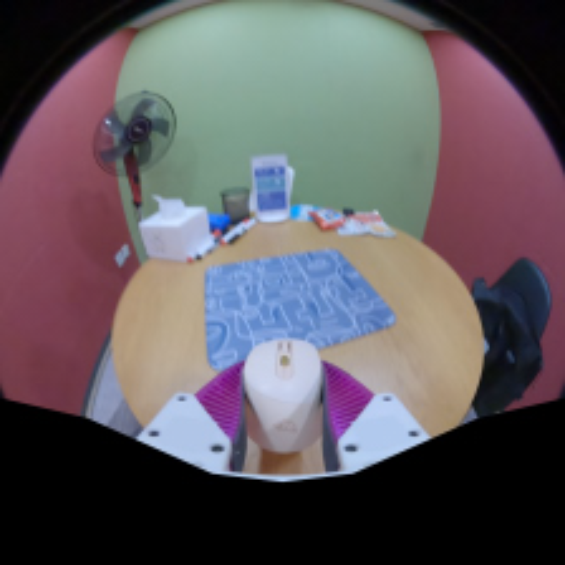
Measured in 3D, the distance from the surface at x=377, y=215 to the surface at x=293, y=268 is 0.418 m.
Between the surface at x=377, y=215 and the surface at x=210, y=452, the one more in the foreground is the surface at x=210, y=452.
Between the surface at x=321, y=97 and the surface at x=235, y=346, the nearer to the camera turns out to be the surface at x=235, y=346.
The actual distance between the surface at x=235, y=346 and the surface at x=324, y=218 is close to 0.464 m.
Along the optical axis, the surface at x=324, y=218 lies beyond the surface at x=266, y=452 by 0.438 m.
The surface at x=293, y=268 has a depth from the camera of 0.450 m.
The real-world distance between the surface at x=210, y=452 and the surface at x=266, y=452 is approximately 0.169 m.
